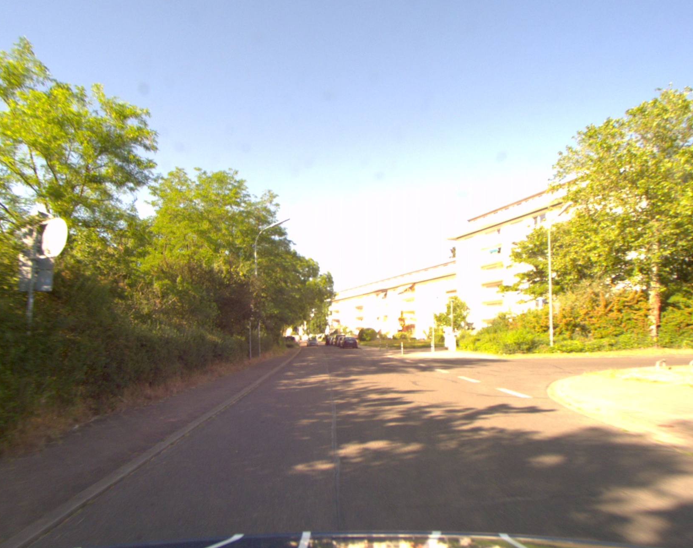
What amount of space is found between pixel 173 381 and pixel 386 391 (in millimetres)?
5991

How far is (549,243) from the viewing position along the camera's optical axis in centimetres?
3382

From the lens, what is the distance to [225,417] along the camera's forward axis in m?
7.55

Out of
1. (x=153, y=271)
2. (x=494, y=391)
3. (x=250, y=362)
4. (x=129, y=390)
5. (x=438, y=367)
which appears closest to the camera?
(x=129, y=390)

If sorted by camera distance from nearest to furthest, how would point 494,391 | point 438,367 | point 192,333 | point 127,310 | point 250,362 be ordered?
point 494,391 → point 127,310 → point 192,333 → point 438,367 → point 250,362

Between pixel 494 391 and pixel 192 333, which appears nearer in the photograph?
pixel 494 391

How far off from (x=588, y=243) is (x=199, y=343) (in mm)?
24771

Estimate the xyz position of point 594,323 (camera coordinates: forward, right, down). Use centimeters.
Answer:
(2553, 1519, 329)

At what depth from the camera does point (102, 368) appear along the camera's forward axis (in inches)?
264

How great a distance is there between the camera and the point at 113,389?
706 cm

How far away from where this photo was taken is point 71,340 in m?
6.56

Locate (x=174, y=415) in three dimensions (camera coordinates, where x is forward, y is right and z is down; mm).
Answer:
(7484, -3711, 2989)

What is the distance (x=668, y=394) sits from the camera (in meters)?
7.71

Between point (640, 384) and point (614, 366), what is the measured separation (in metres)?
4.33

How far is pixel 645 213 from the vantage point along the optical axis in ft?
86.9

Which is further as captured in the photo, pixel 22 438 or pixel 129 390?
pixel 129 390

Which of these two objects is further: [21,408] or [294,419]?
[294,419]

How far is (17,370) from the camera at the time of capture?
4873 mm

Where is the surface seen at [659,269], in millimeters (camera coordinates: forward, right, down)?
(25638, 18577, 86)

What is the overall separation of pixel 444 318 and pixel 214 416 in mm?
59365

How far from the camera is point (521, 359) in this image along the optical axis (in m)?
16.5

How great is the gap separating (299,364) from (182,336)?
10.0m

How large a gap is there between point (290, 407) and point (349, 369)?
570 cm
